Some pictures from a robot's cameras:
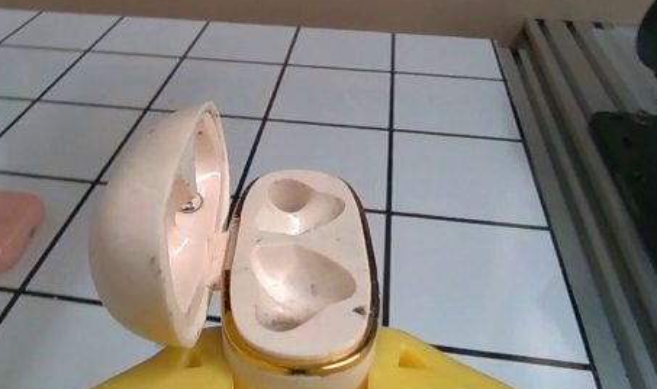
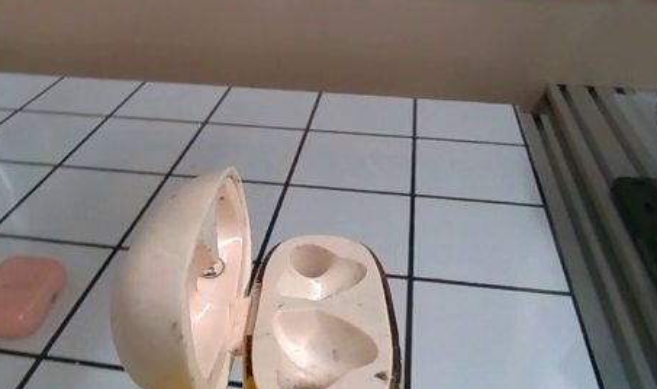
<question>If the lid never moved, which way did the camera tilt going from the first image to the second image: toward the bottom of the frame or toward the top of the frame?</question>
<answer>Toward the top of the frame.</answer>
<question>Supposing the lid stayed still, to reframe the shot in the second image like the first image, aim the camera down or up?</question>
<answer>Down.</answer>
